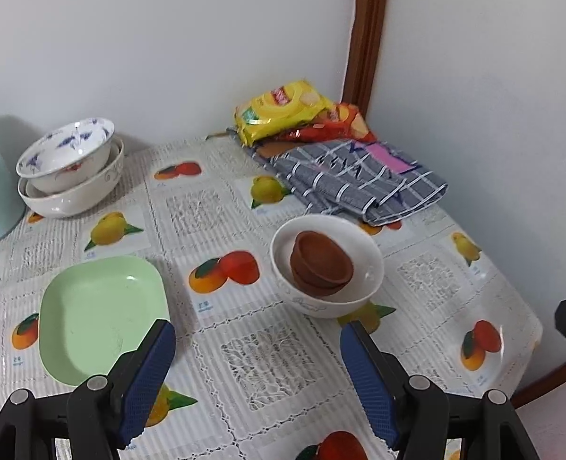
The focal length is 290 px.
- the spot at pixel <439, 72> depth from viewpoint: 498 millimeters
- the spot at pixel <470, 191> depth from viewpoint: 532 millimeters
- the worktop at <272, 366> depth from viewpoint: 261 millimeters
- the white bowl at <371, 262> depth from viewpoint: 311 millimeters
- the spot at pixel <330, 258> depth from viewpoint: 315 millimeters
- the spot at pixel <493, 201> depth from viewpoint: 486 millimeters
